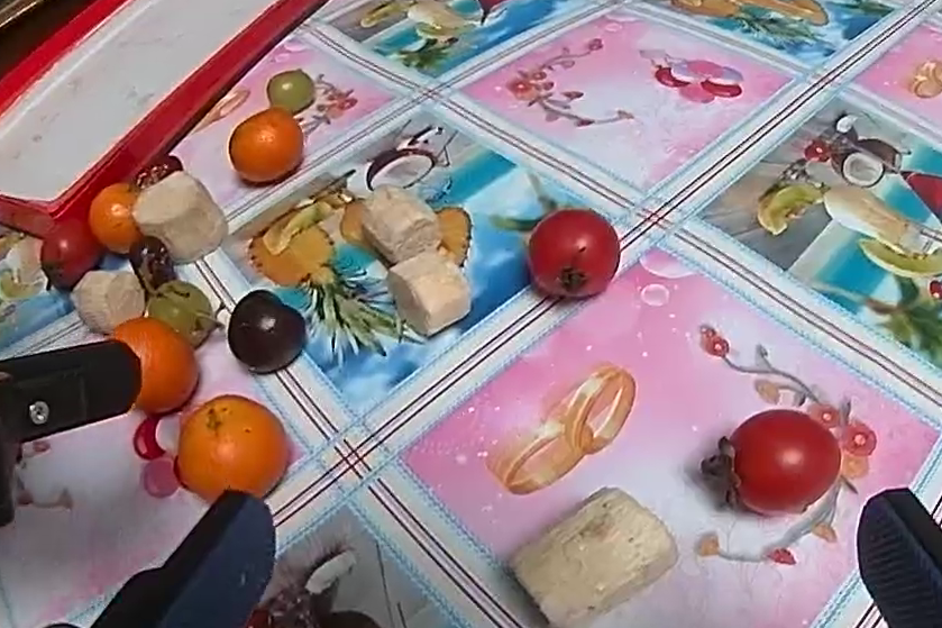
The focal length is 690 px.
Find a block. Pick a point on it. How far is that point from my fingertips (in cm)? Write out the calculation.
Where the fingertips would meet: at (569, 492), depth ≈ 12.9 cm
Block: at (612, 546), depth ≈ 15.3 cm
Ahead = object depth - fingertip depth = 15.3 - 12.9 = 2.4 cm
Right of the fingertips ≈ 1.0 cm
Down from the fingertips ≈ 2.0 cm
Total distance = √(ahead² + right² + down²) = √(2.4² + 1.0² + 2.0²) = 3.3 cm
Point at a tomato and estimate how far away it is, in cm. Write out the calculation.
Position in the image: (574, 247)
Edge pixels: (527, 253), (619, 253)
Size in pixels = 619 - 527 = 92 px
Physical size ≈ 3.0 cm
Distance from the camera = focal length · physical size / size in pixels = 690 · 3.0 / 92 = 22.5 cm
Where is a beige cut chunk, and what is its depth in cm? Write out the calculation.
Position in the image: (400, 223)
Edge pixels: (365, 234), (433, 209)
Size in pixels = √((433 - 365)² + (234 - 209)²) = 72 px
Physical size ≈ 2.7 cm
Distance from the camera = focal length · physical size / size in pixels = 690 · 2.7 / 72 = 25.9 cm
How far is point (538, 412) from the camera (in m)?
0.210
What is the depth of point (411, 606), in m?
0.172
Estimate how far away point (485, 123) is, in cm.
31.7
